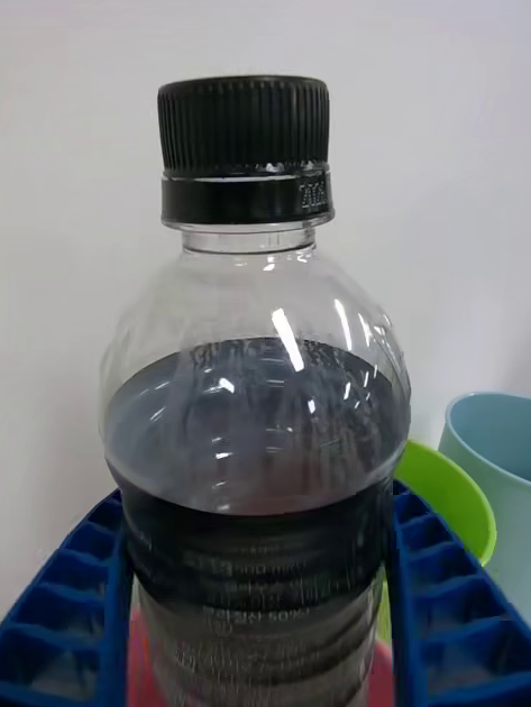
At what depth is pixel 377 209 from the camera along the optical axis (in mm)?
331

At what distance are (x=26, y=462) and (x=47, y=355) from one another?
6.6 centimetres

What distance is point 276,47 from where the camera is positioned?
0.24 metres

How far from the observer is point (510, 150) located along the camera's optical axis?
0.41m

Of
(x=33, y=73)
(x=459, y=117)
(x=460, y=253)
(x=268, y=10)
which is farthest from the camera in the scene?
(x=460, y=253)

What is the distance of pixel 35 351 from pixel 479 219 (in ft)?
1.33

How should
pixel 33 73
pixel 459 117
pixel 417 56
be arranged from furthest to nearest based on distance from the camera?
pixel 459 117 → pixel 417 56 → pixel 33 73

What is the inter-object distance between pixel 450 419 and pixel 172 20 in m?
0.40

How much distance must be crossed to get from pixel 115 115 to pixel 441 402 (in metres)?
0.44

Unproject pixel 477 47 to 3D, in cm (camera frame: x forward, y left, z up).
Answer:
(33.6, -16.3, 23.5)

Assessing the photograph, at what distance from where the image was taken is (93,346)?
247 mm

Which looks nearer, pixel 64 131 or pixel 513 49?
pixel 64 131

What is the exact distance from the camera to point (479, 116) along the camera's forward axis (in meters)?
0.37

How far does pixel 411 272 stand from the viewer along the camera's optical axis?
38.8 centimetres

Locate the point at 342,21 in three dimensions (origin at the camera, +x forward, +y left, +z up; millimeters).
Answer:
(257, -46, 195)

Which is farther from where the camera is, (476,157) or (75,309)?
(476,157)

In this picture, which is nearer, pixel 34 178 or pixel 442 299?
pixel 34 178

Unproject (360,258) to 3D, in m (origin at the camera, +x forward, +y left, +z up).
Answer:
(0.340, -0.073, 0.073)

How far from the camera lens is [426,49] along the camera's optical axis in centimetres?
30.3

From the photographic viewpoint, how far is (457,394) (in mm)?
530

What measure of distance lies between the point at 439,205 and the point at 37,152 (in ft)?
1.02

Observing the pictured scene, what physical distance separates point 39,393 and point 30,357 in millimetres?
22

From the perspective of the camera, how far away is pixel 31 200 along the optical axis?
0.683 ft
